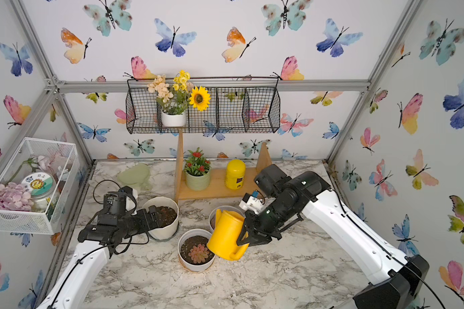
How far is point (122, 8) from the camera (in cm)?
78.4
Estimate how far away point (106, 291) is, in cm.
85.0
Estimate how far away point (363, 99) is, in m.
0.984
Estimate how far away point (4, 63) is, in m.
0.768
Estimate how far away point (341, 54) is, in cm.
89.1
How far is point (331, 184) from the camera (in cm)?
115.2
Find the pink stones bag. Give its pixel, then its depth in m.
(11, 195), 0.606 m
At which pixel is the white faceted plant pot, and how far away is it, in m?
(167, 209), 0.961 m
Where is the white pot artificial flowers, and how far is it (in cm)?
(173, 102), 95.7 cm
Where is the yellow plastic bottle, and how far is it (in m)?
(236, 169), 0.960 m
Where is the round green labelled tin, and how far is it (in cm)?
(38, 184), 66.6 cm
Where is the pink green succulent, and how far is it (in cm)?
(198, 253), 82.4 cm
